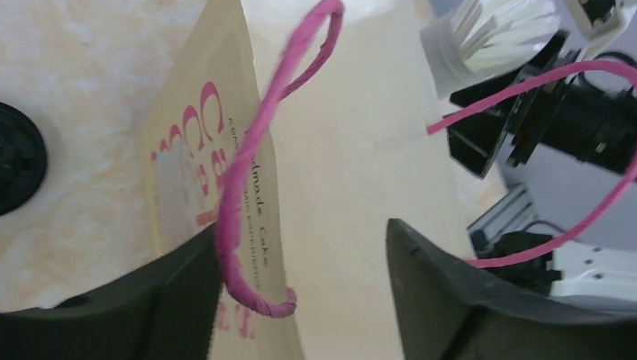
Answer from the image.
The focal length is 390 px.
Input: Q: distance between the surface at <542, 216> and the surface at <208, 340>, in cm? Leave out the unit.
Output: 87.8
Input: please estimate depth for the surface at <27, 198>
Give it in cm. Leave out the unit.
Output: 29.7
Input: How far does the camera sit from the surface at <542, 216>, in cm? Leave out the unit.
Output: 83.4
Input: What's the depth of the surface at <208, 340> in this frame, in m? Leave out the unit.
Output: 0.120
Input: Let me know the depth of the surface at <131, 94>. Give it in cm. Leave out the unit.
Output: 38.8
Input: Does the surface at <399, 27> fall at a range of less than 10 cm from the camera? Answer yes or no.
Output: No.
